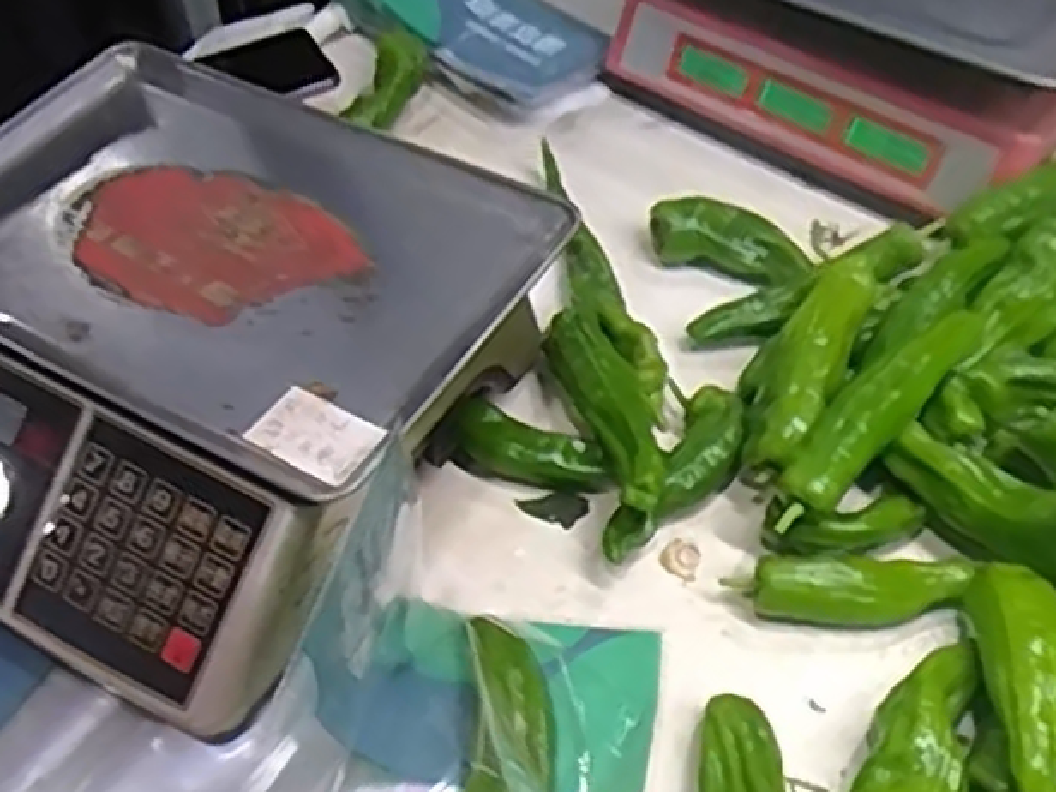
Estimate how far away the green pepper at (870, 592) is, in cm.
56.9
